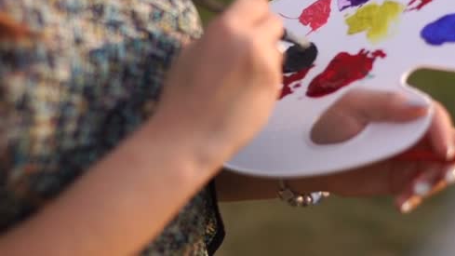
Operator: Please give distance of the beaded bracelet at (300, 196) from the white artist palette at (388, 72).
Robot: 15.1 centimeters.
Operator: Need depth of the beaded bracelet from the camera.
Robot: 101.6 centimeters.
Operator: camera to the paintbrush at (291, 54) distance pls
Robot: 100.2 centimeters.
